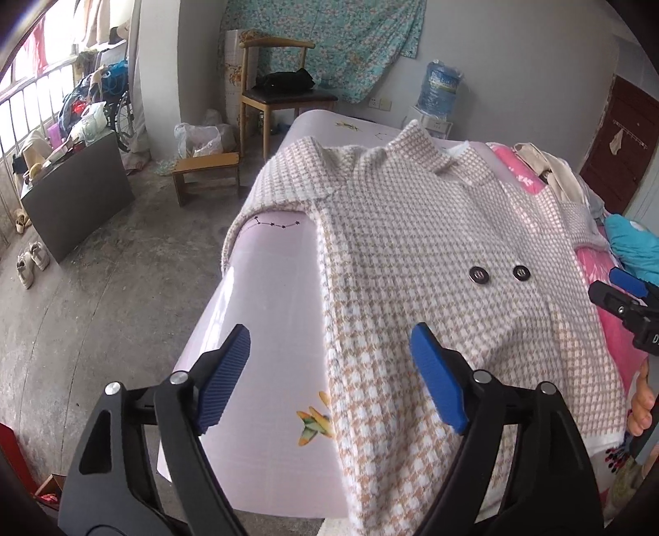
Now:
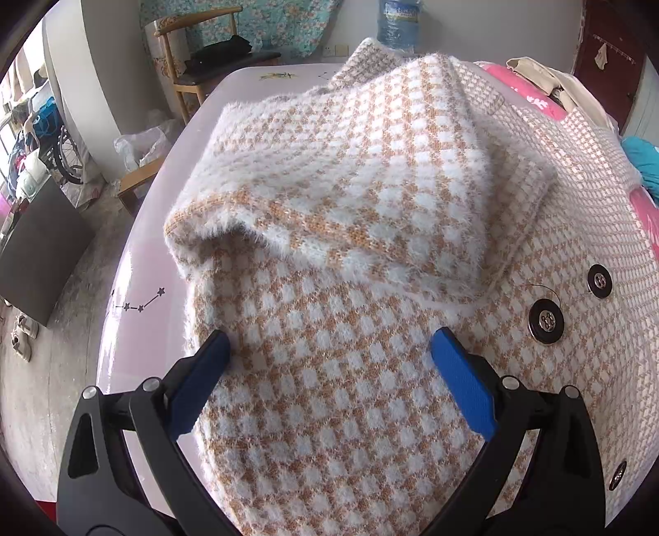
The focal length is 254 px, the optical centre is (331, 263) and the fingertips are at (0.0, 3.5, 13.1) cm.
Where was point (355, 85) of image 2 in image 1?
[402, 153]
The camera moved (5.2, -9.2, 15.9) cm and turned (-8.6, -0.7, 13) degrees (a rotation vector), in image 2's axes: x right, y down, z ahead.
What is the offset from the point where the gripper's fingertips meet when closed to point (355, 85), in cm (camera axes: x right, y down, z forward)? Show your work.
Match in image 1: (402, 153)
Lens distortion: too large to triangulate
Depth by eye ≈ 23.8 cm
Right of the camera ≈ 2.8 cm
Down from the camera ≈ -20.4 cm
Offset = (right, down, depth) - fingertips = (2.8, -20.4, 23.8) - (0.0, 3.5, 13.1) = (2.8, -23.9, 10.7) cm
Is that point where the fingertips would close? no
